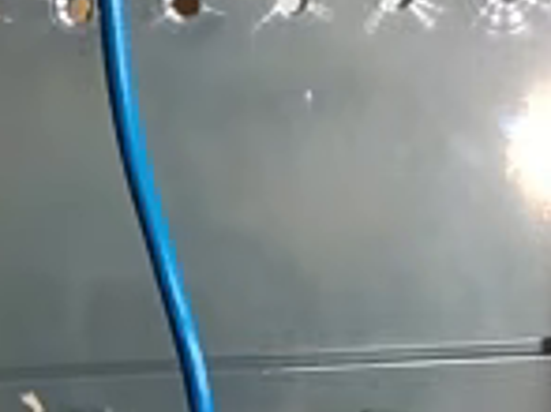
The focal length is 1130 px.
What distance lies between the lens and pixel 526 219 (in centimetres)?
22.7

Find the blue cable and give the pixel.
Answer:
(140,170)

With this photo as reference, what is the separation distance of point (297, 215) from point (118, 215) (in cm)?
3.5

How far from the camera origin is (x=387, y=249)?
0.225 meters

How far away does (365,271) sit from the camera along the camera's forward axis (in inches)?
8.85

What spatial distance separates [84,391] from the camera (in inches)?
8.76

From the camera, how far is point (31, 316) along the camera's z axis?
22.0 cm

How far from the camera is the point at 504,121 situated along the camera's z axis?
8.83 inches

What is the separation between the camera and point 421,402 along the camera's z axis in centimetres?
22.8

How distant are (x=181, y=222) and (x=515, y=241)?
0.066 metres

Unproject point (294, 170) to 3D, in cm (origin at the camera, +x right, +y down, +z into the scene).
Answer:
(0.4, -0.7, 22.2)

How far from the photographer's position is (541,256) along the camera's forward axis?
227 millimetres

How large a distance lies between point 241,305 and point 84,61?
2.20 inches

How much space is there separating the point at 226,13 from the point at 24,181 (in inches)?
1.98

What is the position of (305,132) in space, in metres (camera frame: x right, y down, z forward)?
(0.006, -0.014, 0.221)
